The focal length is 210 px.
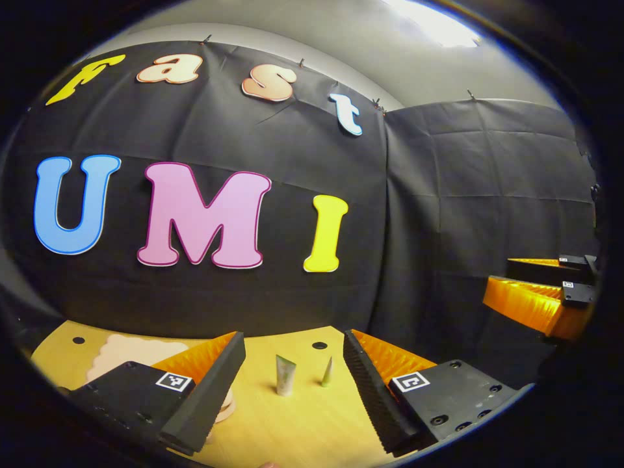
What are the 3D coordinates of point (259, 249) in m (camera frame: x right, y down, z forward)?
(-0.158, 0.052, 0.612)

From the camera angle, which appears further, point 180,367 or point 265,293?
point 265,293

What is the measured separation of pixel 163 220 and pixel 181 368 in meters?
0.504

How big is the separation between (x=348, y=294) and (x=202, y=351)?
80.3 cm

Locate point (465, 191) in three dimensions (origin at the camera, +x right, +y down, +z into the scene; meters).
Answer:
(0.675, -0.212, 0.709)

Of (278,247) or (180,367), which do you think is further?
(278,247)

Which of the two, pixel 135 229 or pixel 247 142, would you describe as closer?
pixel 135 229

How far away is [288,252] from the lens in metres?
0.668

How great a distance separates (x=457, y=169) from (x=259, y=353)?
1.155m

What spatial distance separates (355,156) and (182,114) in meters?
0.698

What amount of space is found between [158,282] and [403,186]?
1074mm

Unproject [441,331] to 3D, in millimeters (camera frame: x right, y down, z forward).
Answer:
(577, 469, 684)

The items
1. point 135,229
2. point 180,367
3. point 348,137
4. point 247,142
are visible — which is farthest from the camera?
point 348,137

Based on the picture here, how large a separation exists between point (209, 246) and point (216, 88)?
606 millimetres

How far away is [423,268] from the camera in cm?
81.6

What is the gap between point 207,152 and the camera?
1.606 feet

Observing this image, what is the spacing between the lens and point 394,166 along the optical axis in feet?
3.150

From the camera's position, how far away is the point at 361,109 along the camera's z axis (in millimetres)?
886

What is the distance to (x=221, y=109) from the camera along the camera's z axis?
0.504m

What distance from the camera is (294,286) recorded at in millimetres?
692

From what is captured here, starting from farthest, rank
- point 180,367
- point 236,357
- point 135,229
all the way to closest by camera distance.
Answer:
point 135,229
point 236,357
point 180,367

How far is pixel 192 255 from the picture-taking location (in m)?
0.491

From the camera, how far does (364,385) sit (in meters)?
0.079
